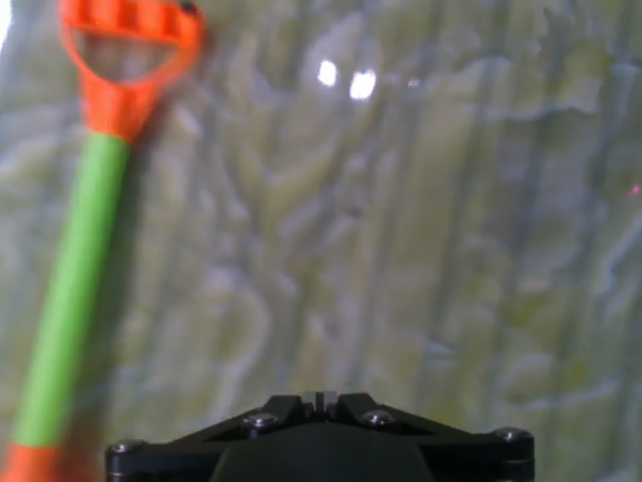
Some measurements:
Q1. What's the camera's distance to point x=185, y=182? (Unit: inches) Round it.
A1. about 14 in

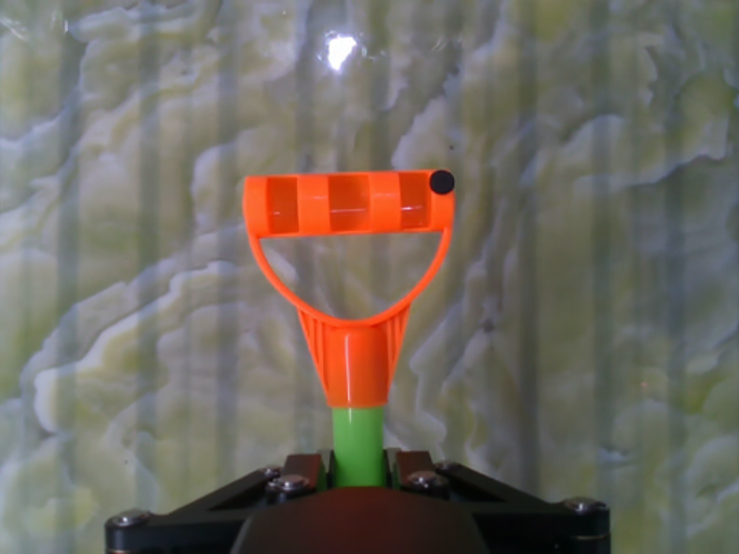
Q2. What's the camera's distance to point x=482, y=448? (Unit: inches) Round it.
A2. about 14 in

